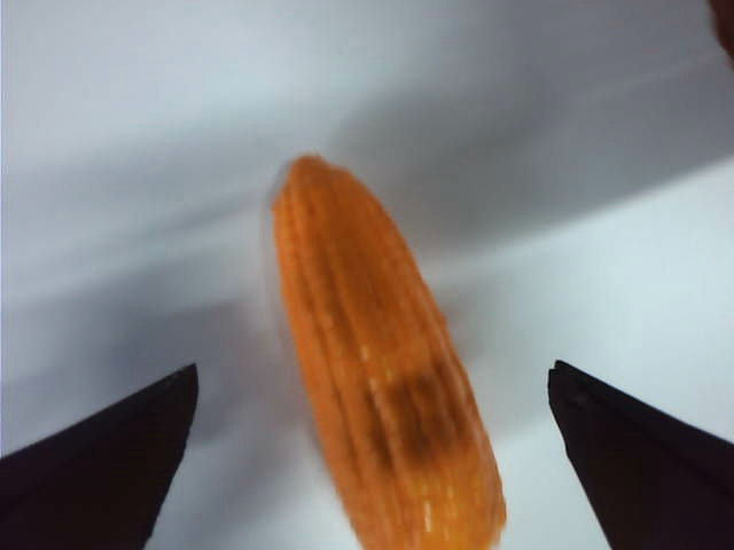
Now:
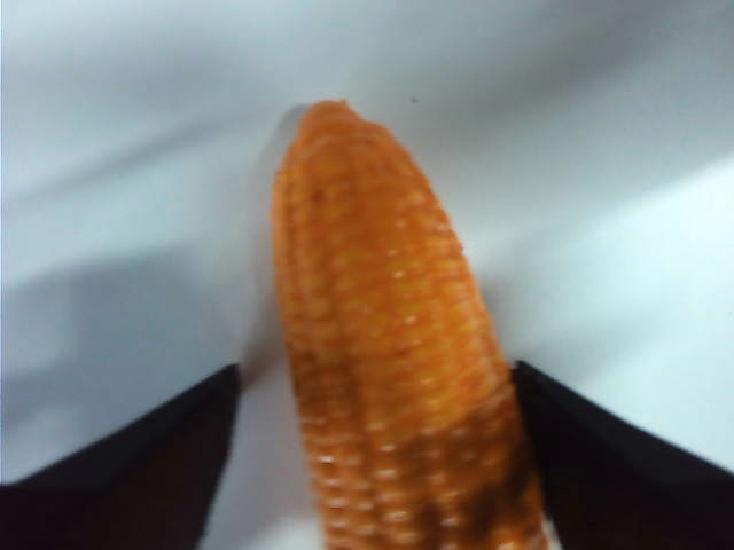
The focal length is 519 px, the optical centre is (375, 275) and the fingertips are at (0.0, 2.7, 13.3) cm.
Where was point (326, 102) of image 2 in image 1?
[306, 157]
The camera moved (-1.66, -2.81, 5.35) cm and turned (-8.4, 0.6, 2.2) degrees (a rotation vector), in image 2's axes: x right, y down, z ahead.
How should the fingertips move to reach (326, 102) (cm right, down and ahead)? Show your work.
Same point in image 1: (306, 157)
Lens distortion: small
With the camera's turn undone = (306, 157) rotated by (8.4, -0.6, -2.2) degrees = (291, 76)
Parallax in x = 291 − 326 = -35 px
Pixels from centre = 291 − 375 = -84 px
Depth = (focal length × move right − pixels from centre × move ahead) ÷ parallax = (519 × (-1.66) − (-84) × 5.35) ÷ (-35) = (-861.54 − (-449.4)) ÷ (-35) = -412.14 ÷ (-35) = 11.8 cm
Right of the camera = (x − centre x) × depth ÷ focal length = (326 − 375) × 11.8 ÷ 519 = -1.1 cm
Down from the camera = (y − centre y) × depth ÷ focal length = (102 − 275) × 11.8 ÷ 519 = -3.9 cm
Offset = (right, down, depth) − fingertips = (-1.1, -3.9, 11.8) − (0.0, 2.7, 13.3) = (-1.1, -6.6, -1.5) cm
Between the fingers? no
